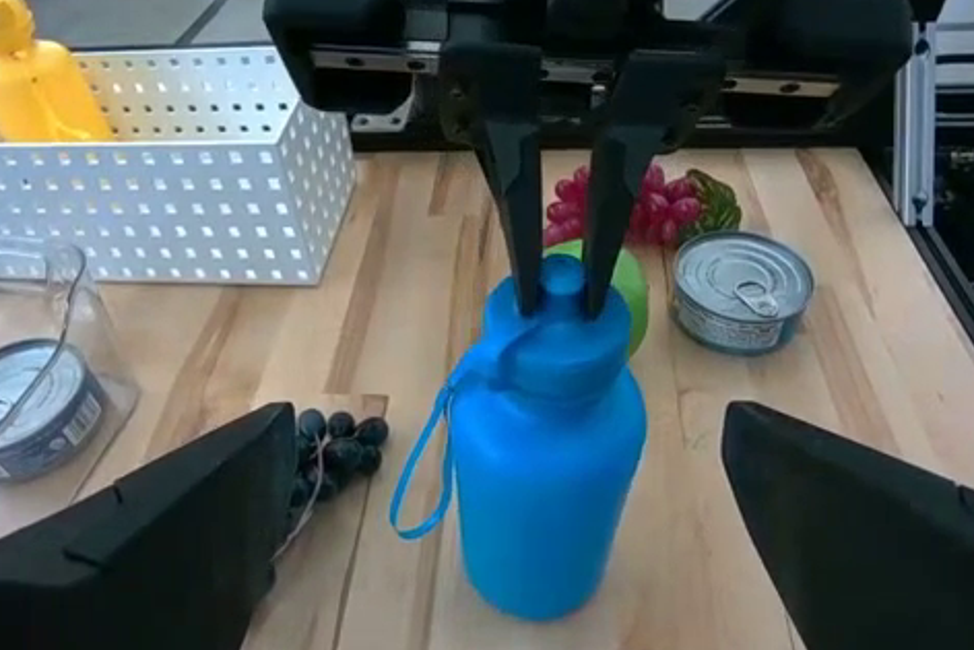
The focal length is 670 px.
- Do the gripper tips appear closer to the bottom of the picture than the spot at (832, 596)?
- No.
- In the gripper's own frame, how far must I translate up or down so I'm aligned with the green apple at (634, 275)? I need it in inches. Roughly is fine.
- In the gripper frame, the vertical correction needed to align with the green apple at (634, 275) is 2 inches down.
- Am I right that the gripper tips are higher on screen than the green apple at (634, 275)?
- No.
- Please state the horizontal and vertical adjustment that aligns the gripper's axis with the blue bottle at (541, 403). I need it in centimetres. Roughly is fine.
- Shift 2 centimetres to the right and 5 centimetres down.
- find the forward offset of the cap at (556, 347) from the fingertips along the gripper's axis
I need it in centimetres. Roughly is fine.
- 9 centimetres or so.
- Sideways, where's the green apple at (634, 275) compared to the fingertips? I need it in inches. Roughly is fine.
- Just about 4 inches to the right.
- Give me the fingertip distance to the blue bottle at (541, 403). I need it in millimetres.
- The gap is 107 millimetres.
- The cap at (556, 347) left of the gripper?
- No.
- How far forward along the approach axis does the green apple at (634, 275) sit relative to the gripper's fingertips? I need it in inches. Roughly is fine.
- 11 inches from the fingertips.
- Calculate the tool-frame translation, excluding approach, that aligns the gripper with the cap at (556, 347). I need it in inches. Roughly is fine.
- The alignment correction needed for the cap at (556, 347) in the end effector's frame is 1 inch to the right and 1 inch down.
